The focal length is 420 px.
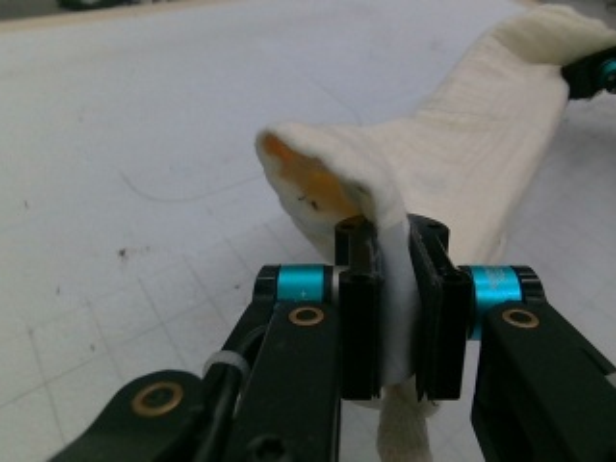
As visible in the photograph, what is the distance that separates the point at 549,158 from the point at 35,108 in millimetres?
321

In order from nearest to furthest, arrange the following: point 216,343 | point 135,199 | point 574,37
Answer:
point 216,343, point 135,199, point 574,37

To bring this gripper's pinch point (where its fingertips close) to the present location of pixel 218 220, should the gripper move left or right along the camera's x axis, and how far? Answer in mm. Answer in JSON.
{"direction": "left", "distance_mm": 63}

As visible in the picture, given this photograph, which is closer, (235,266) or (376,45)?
(235,266)

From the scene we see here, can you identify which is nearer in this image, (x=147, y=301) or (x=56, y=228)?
(x=147, y=301)

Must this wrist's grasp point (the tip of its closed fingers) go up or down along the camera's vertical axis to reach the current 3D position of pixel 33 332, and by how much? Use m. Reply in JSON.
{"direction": "down", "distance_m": 0.030}

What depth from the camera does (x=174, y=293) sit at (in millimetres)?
178

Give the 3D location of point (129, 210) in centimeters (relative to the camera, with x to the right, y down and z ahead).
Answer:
(-8.5, -1.0, 20.9)

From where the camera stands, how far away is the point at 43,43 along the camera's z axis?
322 millimetres

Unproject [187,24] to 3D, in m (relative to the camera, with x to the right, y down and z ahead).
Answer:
(-0.101, -0.176, 0.363)

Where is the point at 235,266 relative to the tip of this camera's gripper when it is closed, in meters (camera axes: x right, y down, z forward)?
(-0.052, 0.008, 0.076)

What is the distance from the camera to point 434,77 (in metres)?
0.327

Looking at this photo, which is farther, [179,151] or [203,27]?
[203,27]

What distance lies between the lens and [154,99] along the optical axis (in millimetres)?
279

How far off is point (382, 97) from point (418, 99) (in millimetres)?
28

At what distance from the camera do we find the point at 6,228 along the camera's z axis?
0.198 meters

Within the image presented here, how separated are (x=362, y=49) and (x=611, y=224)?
23.8cm

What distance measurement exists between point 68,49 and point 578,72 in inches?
13.78

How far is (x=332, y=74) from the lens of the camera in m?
0.319

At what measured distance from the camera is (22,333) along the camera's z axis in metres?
0.163

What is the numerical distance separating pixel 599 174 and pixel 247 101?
0.236m

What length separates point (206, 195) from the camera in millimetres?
219

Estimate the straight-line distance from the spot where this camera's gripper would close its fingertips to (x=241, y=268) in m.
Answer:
0.091

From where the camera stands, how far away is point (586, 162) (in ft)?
0.854

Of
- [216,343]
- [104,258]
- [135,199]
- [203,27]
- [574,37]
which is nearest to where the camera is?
[216,343]

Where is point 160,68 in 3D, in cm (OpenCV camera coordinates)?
(-10.4, -11.6, 30.7)

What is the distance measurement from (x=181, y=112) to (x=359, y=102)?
118 mm
